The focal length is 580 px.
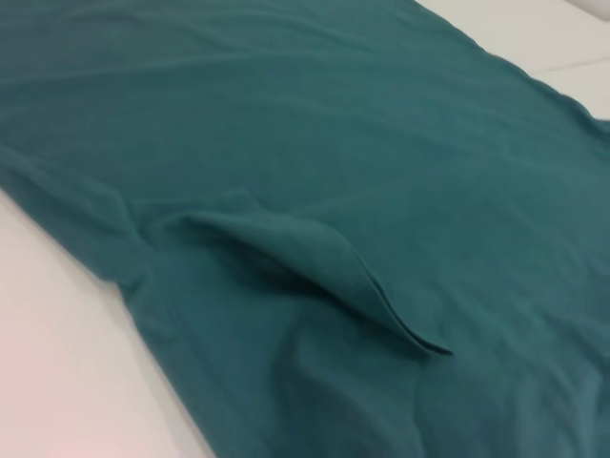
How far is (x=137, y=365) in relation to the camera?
0.903 ft

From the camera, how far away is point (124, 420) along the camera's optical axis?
25.5cm

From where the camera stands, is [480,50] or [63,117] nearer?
[63,117]

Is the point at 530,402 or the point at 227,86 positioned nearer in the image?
the point at 530,402

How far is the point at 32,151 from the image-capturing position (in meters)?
0.376

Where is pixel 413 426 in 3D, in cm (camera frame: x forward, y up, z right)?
(27.5, -9.1, 5.4)

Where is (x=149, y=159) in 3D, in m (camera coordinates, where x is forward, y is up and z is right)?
(0.393, 0.049, -0.101)

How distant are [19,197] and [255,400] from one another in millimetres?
189

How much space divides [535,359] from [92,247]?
25.1cm

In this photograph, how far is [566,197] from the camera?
0.447 meters

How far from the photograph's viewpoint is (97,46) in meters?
0.490

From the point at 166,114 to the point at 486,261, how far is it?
0.252m

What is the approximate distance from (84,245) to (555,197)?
0.338 meters

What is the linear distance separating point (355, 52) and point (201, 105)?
19.6 centimetres

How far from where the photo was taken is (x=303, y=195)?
394mm

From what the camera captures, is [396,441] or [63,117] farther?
[63,117]

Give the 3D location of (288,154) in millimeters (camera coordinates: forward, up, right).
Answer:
(426, 58, -8)

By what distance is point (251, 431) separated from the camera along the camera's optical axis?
257mm

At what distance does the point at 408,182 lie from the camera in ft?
1.398

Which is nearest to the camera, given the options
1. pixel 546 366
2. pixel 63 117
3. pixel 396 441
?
pixel 396 441

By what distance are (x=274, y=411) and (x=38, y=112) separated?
0.276 metres

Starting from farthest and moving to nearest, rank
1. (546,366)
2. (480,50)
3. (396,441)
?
(480,50), (546,366), (396,441)

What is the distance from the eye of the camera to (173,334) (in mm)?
285
